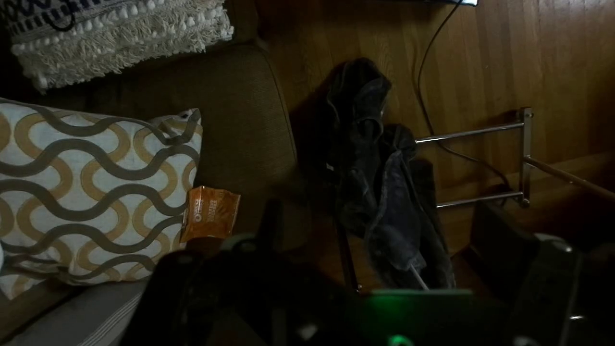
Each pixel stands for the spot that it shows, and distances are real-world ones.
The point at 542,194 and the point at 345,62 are 3 ft apart.
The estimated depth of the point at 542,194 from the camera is 5 ft.
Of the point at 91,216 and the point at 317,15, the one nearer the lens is the point at 91,216.
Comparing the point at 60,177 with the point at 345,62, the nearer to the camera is the point at 60,177.
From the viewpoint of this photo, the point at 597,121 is 4 ft away.
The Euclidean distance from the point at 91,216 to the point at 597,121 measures 6 ft.
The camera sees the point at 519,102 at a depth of 4 ft.
